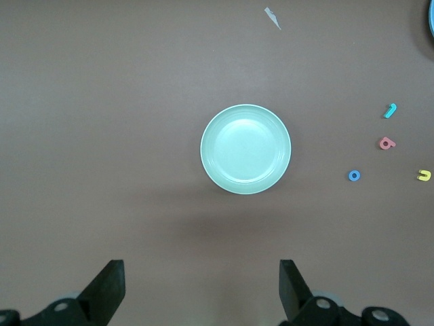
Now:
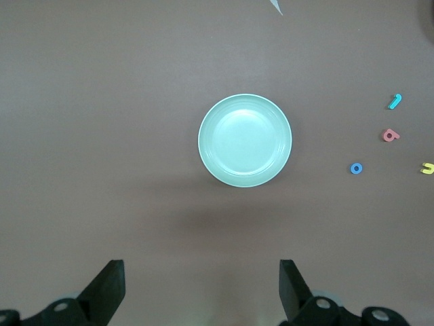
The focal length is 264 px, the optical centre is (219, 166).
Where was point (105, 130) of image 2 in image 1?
[111, 140]
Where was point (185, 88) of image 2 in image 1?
[188, 99]
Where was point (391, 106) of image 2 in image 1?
[386, 116]
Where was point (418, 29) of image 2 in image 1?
[410, 42]
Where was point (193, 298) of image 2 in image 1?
[196, 304]
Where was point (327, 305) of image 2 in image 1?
on the gripper
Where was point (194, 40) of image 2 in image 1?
[197, 53]
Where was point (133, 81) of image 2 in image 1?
[138, 92]
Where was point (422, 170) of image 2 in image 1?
[418, 177]
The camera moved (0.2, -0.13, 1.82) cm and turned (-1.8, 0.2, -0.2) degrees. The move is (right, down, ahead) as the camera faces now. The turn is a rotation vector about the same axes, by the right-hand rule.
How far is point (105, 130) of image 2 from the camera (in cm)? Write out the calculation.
Same point in image 1: (111, 140)
Lens distortion: small
Without the rotation = (111, 140) rotated by (1.8, -0.2, 0.2) degrees = (110, 131)
Parallax in x = 110 - 105 = 5 px, too small to triangulate
Estimated depth ≈ 58.1 cm
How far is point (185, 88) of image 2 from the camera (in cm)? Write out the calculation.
Same point in image 1: (188, 99)
Lens distortion: small
Without the rotation = (188, 99) rotated by (1.8, -0.2, 0.2) degrees = (187, 90)
Parallax in x = 187 - 185 = 2 px, too small to triangulate
Estimated depth ≈ 56.2 cm
